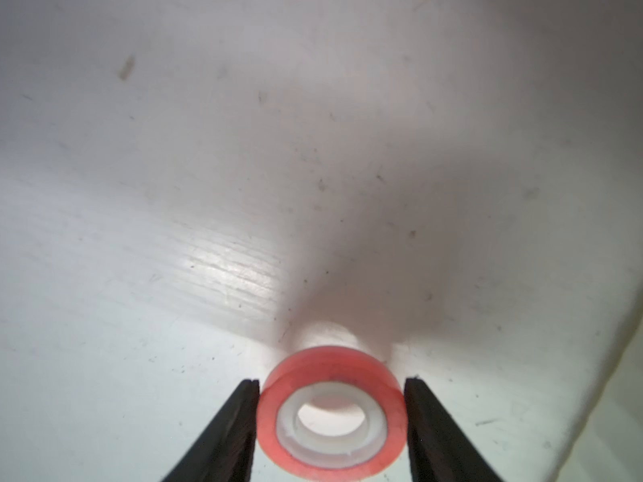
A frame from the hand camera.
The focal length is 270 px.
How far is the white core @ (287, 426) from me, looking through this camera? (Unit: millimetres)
90 millimetres
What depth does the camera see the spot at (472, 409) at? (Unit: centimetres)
11.8 centimetres
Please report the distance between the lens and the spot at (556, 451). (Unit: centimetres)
12.3 centimetres
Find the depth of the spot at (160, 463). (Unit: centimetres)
13.2 centimetres
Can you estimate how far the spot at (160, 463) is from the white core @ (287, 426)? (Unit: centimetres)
8.9 centimetres
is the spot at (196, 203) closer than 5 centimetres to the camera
no
